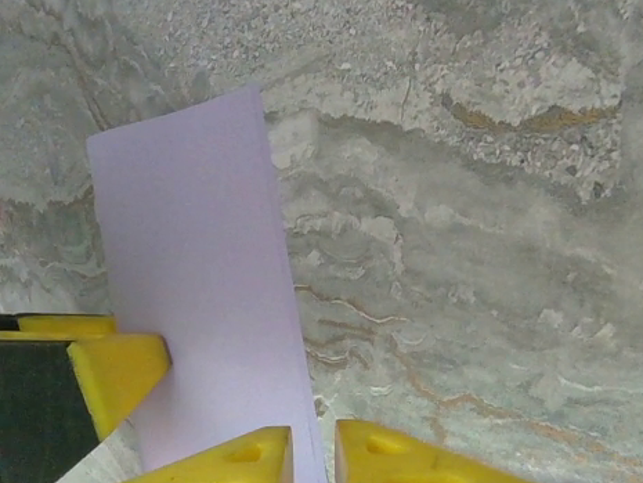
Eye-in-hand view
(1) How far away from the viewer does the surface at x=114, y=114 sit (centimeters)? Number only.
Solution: 24
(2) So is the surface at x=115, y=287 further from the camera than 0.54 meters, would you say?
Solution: No
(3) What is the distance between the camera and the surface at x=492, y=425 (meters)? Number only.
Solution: 0.14
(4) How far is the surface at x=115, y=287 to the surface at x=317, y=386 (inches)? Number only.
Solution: 5
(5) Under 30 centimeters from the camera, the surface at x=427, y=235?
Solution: Yes
